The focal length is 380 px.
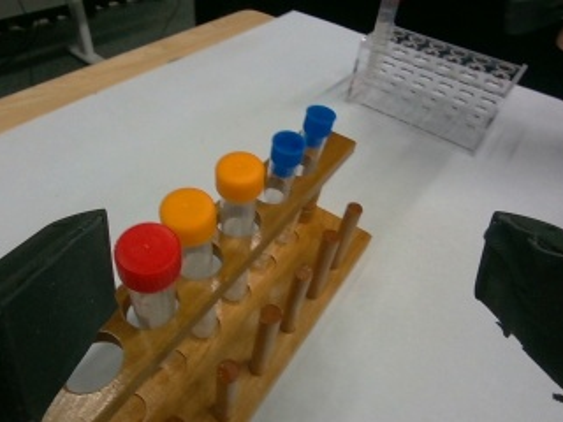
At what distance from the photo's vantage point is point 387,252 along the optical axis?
11.92 inches

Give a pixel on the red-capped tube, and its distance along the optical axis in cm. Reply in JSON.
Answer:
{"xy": [150, 268], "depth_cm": 11.2}

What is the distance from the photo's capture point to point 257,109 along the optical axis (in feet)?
1.403

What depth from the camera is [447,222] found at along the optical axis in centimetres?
33.5

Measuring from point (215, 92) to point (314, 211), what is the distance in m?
0.232

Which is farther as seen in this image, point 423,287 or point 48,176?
point 48,176

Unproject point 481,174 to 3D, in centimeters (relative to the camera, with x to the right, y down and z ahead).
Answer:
(19.6, -3.6, 38.8)

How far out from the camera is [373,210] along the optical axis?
33.5cm

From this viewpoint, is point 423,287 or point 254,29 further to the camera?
point 254,29

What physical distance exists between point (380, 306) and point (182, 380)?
0.140m

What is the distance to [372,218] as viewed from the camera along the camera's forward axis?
1.072 feet

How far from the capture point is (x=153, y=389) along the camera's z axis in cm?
19.5

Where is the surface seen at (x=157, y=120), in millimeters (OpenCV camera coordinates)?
(-129, -94, 391)

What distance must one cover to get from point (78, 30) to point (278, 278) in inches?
70.16

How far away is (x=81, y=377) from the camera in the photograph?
130mm

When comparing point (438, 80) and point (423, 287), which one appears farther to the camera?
point (438, 80)

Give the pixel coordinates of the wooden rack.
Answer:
(273, 298)

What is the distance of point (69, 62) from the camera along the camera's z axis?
1.656 m

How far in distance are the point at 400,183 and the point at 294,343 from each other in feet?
0.663
